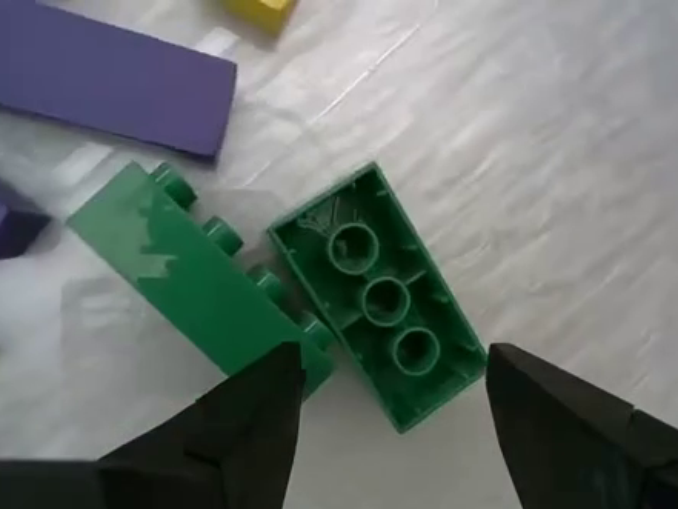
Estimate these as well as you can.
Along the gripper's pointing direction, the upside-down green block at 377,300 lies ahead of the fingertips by 3cm.
